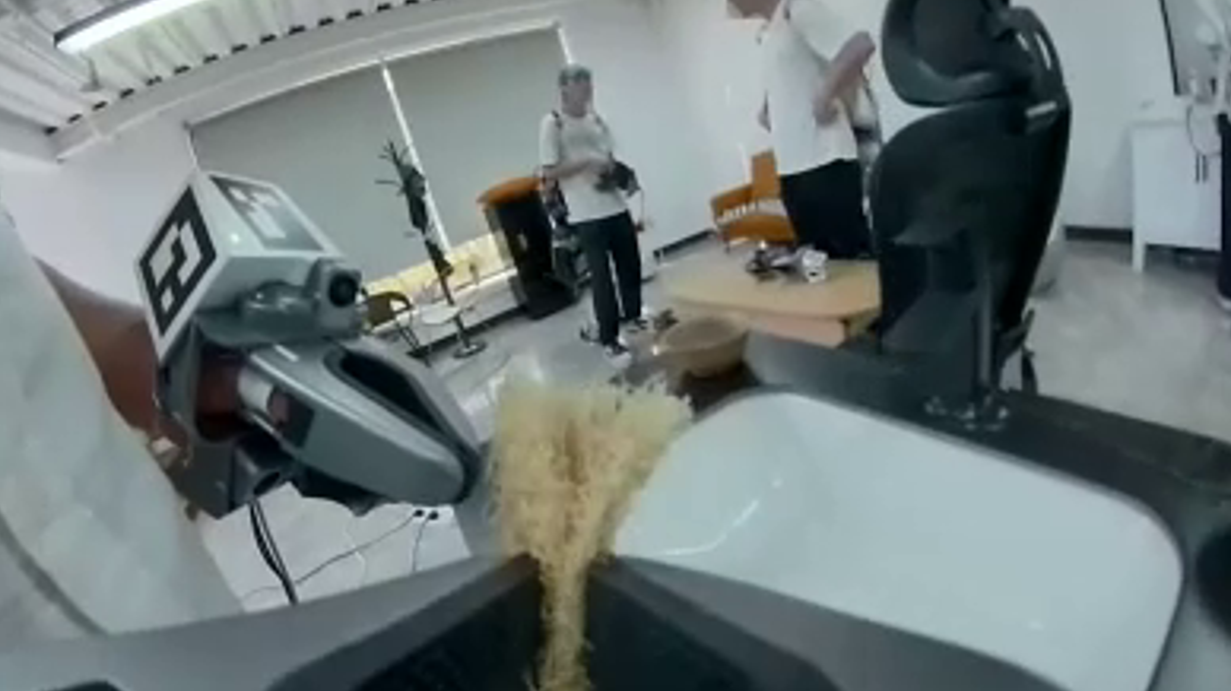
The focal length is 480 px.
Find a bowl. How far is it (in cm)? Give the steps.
Location: (702, 347)
Edge pixels: (658, 347), (743, 347)
Size in the image = 743 - 658 = 85 px
True size ≈ 11.4 cm
Depth = focal length · true size / size in the image = 480 · 11.4 / 85 = 64.4 cm
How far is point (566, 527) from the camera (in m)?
0.104
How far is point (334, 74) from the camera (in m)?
3.382
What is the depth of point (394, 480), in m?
0.176
